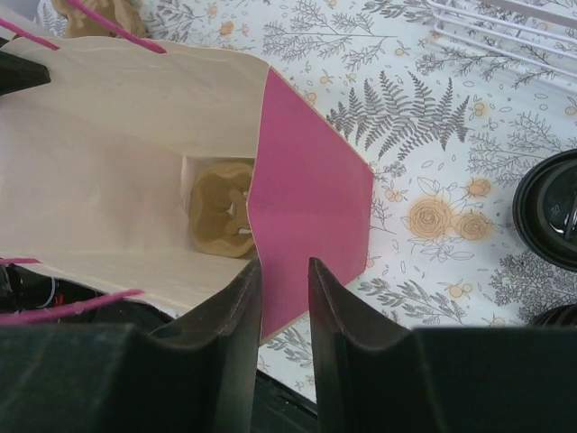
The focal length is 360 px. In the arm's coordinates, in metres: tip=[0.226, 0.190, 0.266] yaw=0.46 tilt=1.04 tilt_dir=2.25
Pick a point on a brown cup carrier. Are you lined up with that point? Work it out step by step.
Brown cup carrier: pixel (221, 232)
Going straight down, the gripper lands at: (302, 265)
Error right in the image ≈ -0.159 m
Error up in the image ≈ 0.037 m
Image right, in the arm's axes = (cos(yaw), sin(yaw)) = (cos(0.46), sin(0.46)) = (0.896, 0.444)
Image up, in the arm's axes = (-sin(yaw), cos(yaw)) = (-0.444, 0.896)
Move = error right × image right + error up × image up = -0.159 × (0.896, 0.444) + 0.037 × (-0.444, 0.896) = (-0.159, -0.037) m
Goal = tip + move = (0.226, 0.190) + (-0.159, -0.037) = (0.067, 0.153) m
Length of the move = √((-0.159)² + (-0.037)²) = 0.163 m
Lined up (within 0.02 m)? 0.163 ≥ 0.02, so no
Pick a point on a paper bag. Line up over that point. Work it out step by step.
Paper bag: pixel (106, 146)
Going straight down, the gripper lands at: (302, 265)
Error right in the image ≈ -0.193 m
Error up in the image ≈ 0.100 m
Image right, in the arm's axes = (cos(yaw), sin(yaw)) = (cos(0.46), sin(0.46)) = (0.896, 0.444)
Image up, in the arm's axes = (-sin(yaw), cos(yaw)) = (-0.444, 0.896)
Move = error right × image right + error up × image up = -0.193 × (0.896, 0.444) + 0.100 × (-0.444, 0.896) = (-0.217, 0.004) m
Goal = tip + move = (0.226, 0.190) + (-0.217, 0.004) = (0.009, 0.194) m
Length of the move = √((-0.217)² + 0.004²) = 0.217 m
Already lined up (within 0.02 m)? 0.217 ≥ 0.02, so no
